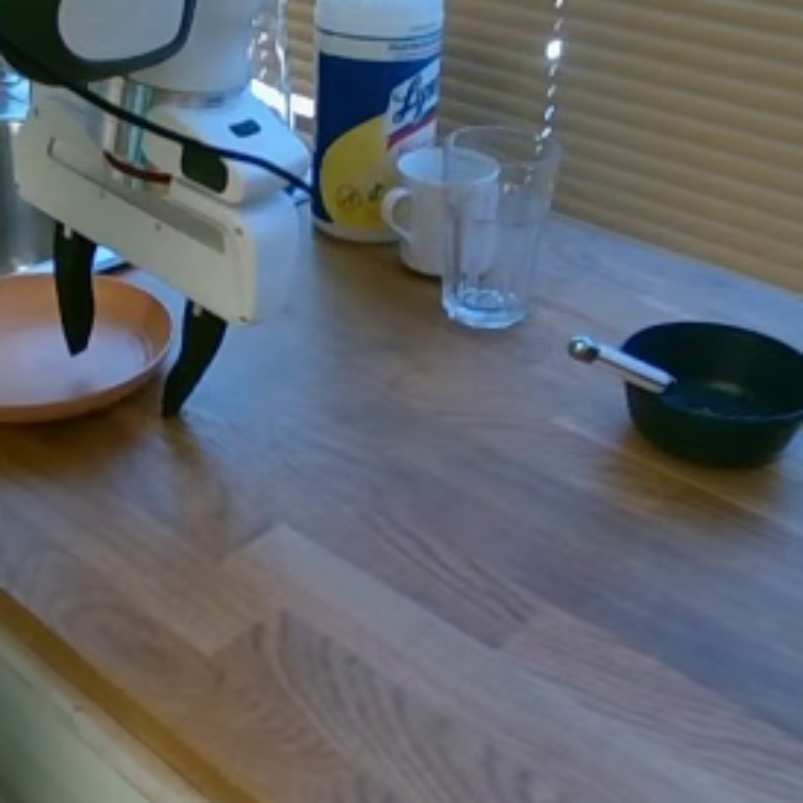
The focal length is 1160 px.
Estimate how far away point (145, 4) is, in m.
0.537
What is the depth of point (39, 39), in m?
0.521
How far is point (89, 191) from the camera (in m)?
0.694
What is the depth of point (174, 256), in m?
0.671
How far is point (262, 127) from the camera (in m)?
0.637
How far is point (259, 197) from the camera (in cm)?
61.4
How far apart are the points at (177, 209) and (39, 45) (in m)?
0.154
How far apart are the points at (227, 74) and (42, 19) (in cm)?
12.6
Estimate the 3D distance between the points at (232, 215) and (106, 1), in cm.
13.7
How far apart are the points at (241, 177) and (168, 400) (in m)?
0.180
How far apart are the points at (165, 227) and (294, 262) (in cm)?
7.8
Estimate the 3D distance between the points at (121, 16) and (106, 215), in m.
0.175
